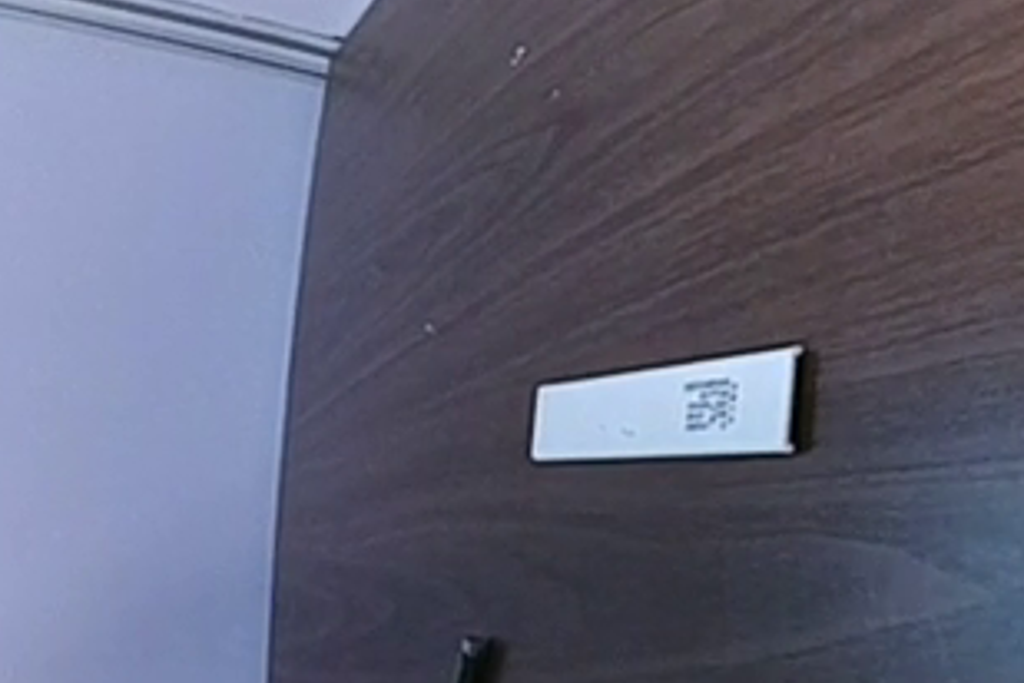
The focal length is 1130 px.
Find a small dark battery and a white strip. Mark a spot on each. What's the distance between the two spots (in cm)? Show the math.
Small dark battery: at (482, 654), depth ≈ 44.7 cm
White strip: at (717, 406), depth ≈ 33.0 cm
Difference across the image ≈ 13.0 cm
Depth difference = 44.7 - 33.0 = 11.7 cm
Total distance = sqrt(difference across the image^2 + depth difference^2) = sqrt(13.0^2 + 11.7^2) = 17.5 cm
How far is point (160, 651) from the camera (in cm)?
76.6
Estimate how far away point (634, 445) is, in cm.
36.8
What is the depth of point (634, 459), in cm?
37.1
